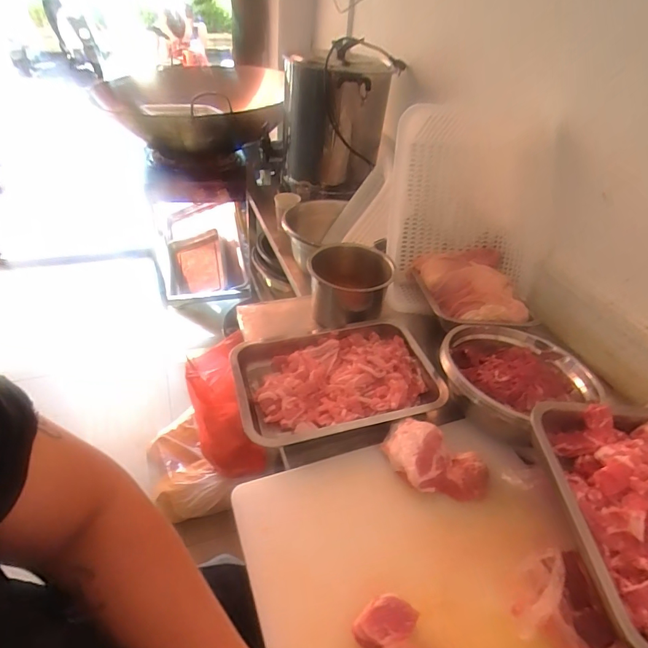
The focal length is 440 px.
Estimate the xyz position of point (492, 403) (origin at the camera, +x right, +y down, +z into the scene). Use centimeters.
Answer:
(23.3, 11.0, 60.3)

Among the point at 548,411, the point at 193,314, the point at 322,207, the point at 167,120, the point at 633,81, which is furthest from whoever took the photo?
the point at 193,314

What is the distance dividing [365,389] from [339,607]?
30.2 cm

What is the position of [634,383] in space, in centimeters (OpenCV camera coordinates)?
(53.2, 10.2, 74.6)

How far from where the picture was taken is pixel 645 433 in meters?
0.551

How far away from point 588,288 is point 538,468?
1.395 feet

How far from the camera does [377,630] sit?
0.415 metres

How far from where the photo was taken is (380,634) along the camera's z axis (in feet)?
1.355

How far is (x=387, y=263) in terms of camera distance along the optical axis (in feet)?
2.700

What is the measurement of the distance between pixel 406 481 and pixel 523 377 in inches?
9.60

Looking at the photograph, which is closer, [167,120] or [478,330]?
[478,330]

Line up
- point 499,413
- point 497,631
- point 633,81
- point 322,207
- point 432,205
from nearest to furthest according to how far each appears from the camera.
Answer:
1. point 497,631
2. point 499,413
3. point 633,81
4. point 432,205
5. point 322,207

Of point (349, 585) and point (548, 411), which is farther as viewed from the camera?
point (548, 411)

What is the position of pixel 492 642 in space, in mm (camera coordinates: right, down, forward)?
(169, 318, 435)

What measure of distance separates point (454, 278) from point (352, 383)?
12.49 inches

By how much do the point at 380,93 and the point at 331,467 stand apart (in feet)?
3.133

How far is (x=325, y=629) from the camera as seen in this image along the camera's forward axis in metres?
0.441

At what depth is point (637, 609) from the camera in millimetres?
417

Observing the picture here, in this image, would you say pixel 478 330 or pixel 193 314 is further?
pixel 193 314

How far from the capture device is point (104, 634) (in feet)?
1.021

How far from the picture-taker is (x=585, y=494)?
18.87 inches

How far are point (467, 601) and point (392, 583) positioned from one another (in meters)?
0.080

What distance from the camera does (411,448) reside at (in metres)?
0.564
